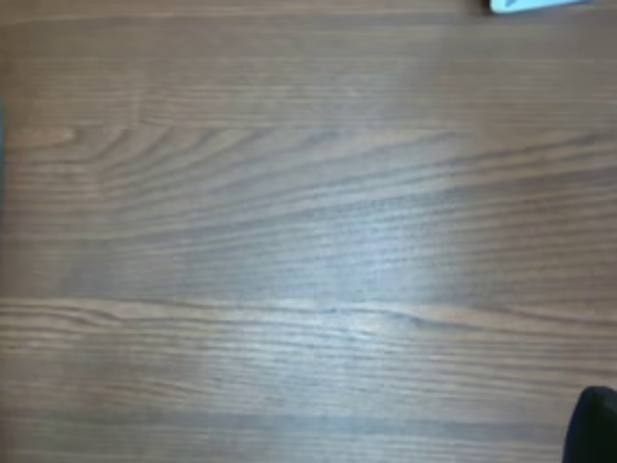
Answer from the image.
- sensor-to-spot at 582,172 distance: 52.6 centimeters
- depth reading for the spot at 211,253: 48.7 centimeters
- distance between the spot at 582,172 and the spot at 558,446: 18.1 centimeters
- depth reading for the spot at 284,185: 50.2 centimeters
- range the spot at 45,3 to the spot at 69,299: 23.0 centimeters
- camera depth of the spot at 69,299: 47.0 centimeters
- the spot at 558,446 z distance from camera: 48.4 centimeters
